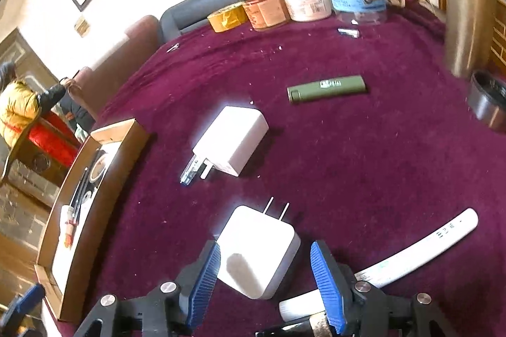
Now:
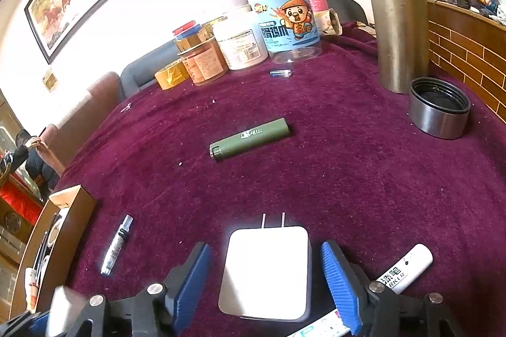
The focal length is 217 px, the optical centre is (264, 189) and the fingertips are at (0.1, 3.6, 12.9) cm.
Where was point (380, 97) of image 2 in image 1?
[443, 77]
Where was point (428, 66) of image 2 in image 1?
[487, 61]
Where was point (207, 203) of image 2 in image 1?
[286, 142]
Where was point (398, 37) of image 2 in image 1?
[466, 29]
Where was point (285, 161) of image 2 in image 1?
[362, 115]
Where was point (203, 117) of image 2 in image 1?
[270, 61]
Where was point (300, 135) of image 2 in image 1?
[374, 94]
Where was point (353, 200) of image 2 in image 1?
[419, 163]
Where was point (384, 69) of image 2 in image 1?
[448, 53]
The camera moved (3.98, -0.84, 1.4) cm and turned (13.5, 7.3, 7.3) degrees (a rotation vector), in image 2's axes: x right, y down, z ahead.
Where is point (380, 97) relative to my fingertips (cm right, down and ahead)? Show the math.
Same point in image 1: (443, 77)
Lens distortion: too large to triangulate
Depth: about 19.8 cm
Right of the camera: about 12.8 cm
Down from the camera: about -10.1 cm
Offset = (right, down, depth) - fingertips = (12.8, -10.1, 19.8) - (0.1, 3.6, 12.9) = (12.7, -13.7, 6.9) cm
Between the fingers? no
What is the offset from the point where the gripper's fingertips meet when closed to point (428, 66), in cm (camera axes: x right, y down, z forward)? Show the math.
Same point in image 1: (487, 61)
Lens distortion: too large to triangulate
Depth: about 16.3 cm
Right of the camera: about 18.5 cm
Down from the camera: about -13.9 cm
Offset = (right, down, depth) - fingertips = (18.5, -13.9, 16.3) - (0.1, 3.6, 12.9) = (18.4, -17.5, 3.4) cm
Between the fingers? no
